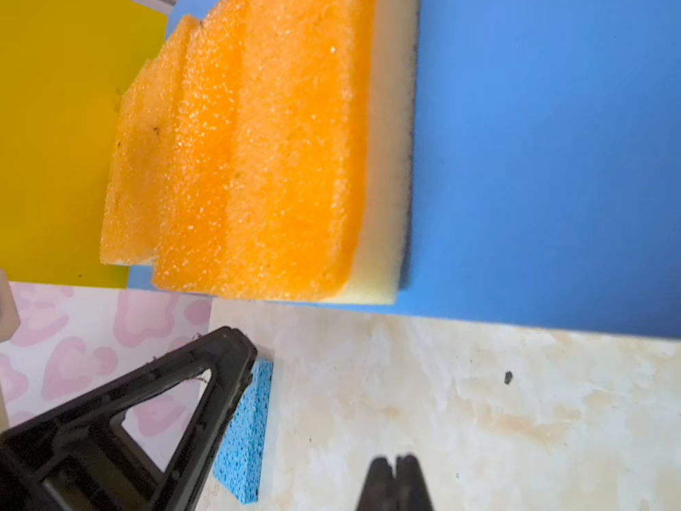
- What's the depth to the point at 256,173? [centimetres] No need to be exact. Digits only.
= 14
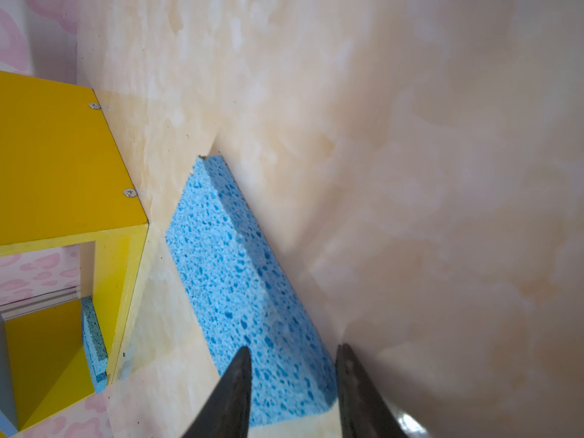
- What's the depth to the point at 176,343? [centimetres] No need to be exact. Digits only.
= 22
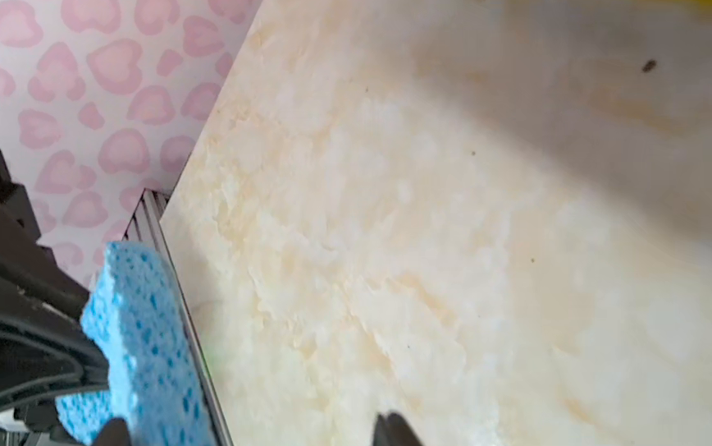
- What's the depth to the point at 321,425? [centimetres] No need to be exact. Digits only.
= 41
